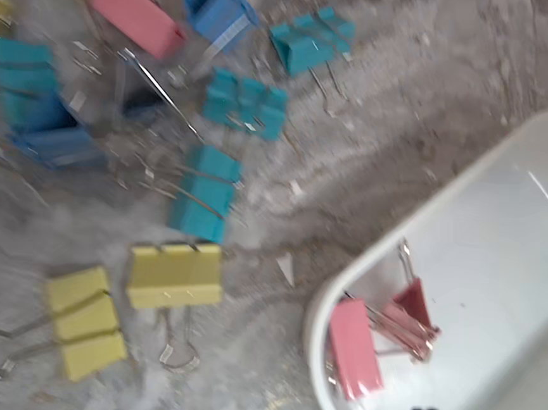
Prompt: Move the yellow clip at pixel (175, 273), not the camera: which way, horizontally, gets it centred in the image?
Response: Right

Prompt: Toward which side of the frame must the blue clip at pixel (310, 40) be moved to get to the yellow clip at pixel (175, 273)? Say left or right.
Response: Left

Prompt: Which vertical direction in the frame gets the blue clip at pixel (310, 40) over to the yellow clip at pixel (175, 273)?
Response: Down

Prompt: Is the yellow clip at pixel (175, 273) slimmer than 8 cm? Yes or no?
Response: Yes

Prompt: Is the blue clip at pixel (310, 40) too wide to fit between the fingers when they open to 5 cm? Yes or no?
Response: No

